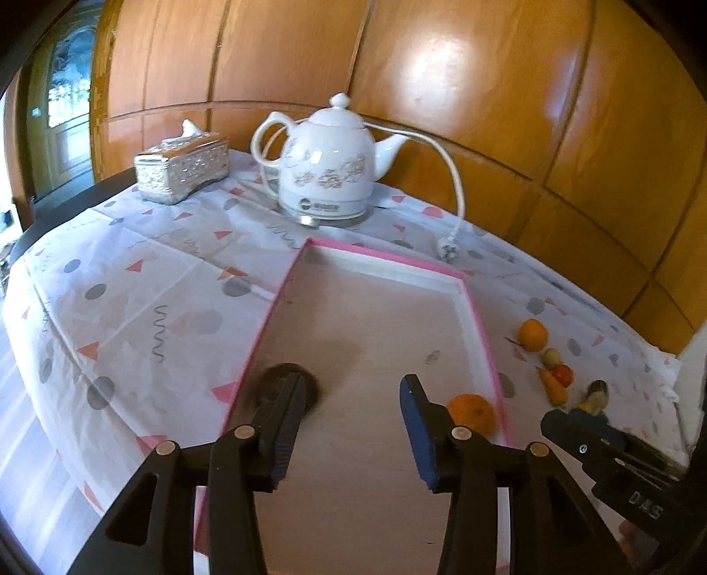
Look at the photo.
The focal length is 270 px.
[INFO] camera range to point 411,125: 398mm
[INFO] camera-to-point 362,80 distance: 370mm
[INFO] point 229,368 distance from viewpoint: 193mm
